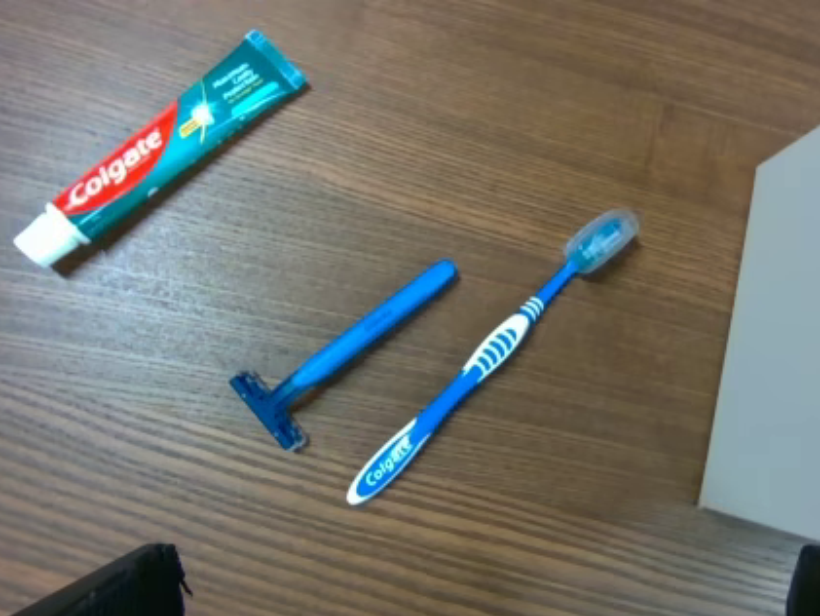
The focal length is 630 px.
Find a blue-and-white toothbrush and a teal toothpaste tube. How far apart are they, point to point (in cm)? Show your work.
Blue-and-white toothbrush: pixel (608, 232), depth ≈ 30.2 cm
Teal toothpaste tube: pixel (252, 78), depth ≈ 29.2 cm
Difference across the image ≈ 18.1 cm
Depth difference = 30.2 - 29.2 = 1.0 cm
Total distance = √(difference across the image² + depth difference²) = √(18.1² + 1.0²) = 18.1 cm
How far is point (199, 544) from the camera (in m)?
0.277
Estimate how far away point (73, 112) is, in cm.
28.6
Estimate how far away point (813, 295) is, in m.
0.261
